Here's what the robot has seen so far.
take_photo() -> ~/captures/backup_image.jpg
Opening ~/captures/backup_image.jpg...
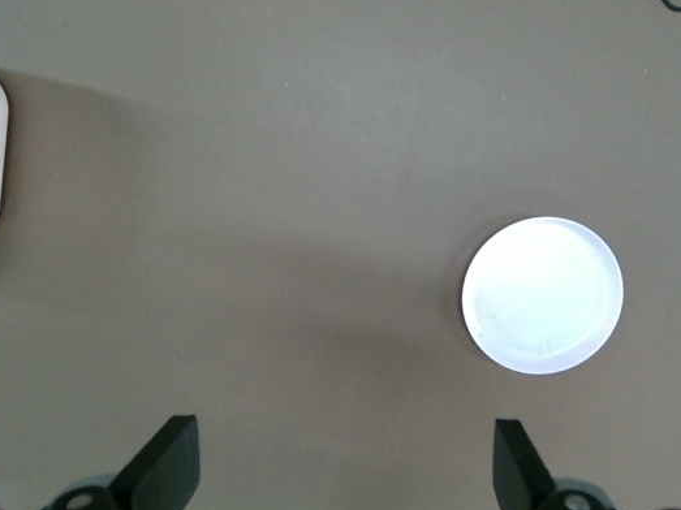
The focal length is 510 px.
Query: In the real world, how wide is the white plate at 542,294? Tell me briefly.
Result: 7.4 inches wide.
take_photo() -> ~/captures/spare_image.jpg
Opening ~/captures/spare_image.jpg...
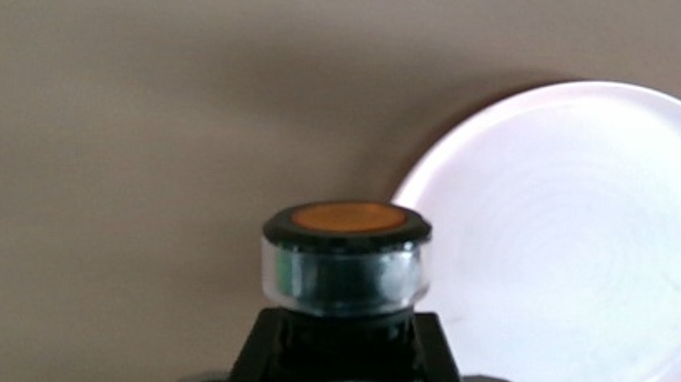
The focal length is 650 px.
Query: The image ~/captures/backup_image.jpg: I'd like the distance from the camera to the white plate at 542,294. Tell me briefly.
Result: It's roughly 23.3 inches from the lens.
